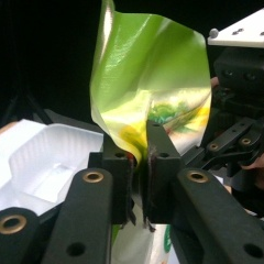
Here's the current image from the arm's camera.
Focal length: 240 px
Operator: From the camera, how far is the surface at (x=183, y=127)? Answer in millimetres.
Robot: 120 millimetres
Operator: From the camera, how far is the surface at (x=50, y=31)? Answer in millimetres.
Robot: 1399 millimetres
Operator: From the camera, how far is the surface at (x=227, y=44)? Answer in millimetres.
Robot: 194 millimetres
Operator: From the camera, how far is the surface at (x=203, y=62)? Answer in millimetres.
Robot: 117 millimetres
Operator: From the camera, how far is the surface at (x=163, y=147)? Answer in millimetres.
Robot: 84 millimetres
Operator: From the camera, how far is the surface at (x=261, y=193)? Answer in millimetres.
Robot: 263 millimetres
